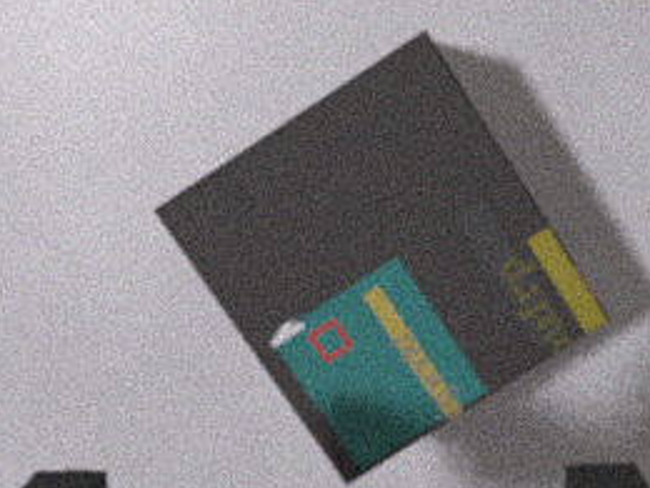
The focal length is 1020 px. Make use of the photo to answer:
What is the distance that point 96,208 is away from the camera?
30.0cm

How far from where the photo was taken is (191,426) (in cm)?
30.9

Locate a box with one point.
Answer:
[383,259]

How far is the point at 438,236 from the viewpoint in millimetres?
231

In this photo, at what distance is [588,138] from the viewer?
0.940 ft

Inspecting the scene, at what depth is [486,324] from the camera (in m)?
0.234
